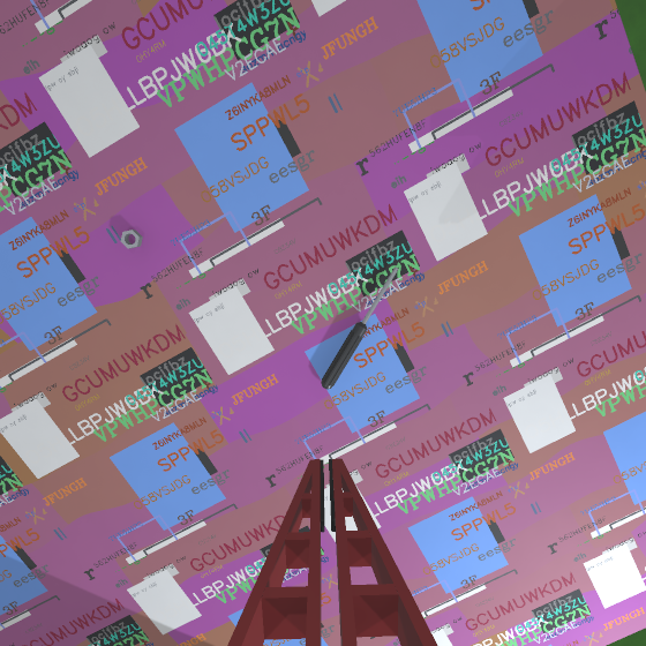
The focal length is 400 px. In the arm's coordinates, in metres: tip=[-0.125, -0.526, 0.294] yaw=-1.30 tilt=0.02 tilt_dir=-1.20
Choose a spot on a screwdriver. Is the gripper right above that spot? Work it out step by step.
Screwdriver: pixel (352, 342)
Where the gripper would land: (318, 334)
Offset right in the image ≈ 0.028 m
Offset up in the image ≈ -0.006 m
Image right, in the arm's axes = (cos(yaw), sin(yaw)) = (cos(-1.30), sin(-1.30)) = (0.267, -0.964)
Image up, in the arm's axes = (-sin(yaw), cos(yaw)) = (0.964, 0.267)
Move = offset right × image right + offset up × image up = 0.028 × (0.267, -0.964) + (-0.006) × (0.964, 0.267) = (0.002, -0.029) m
Goal = tip + move = (-0.125, -0.526) + (0.002, -0.029) = (-0.123, -0.555) m
Length of the move = √(0.002² + (-0.029)²) = 0.029 m
Lined up (within 0.02 m)? 0.029 ≥ 0.02, so no
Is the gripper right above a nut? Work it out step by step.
Nut: pixel (135, 234)
Where the gripper would land: (318, 334)
Offset right in the image ≈ -0.137 m
Offset up in the image ≈ 0.085 m
Image right, in the arm's axes = (cos(yaw), sin(yaw)) = (cos(-1.30), sin(-1.30)) = (0.267, -0.964)
Image up, in the arm's axes = (-sin(yaw), cos(yaw)) = (0.964, 0.267)
Move = offset right × image right + offset up × image up = -0.137 × (0.267, -0.964) + 0.085 × (0.964, 0.267) = (0.045, 0.155) m
Goal = tip + move = (-0.125, -0.526) + (0.045, 0.155) = (-0.080, -0.371) m
Length of the move = √(0.045² + 0.155²) = 0.161 m
Lined up (within 0.02 m)? 0.161 ≥ 0.02, so no
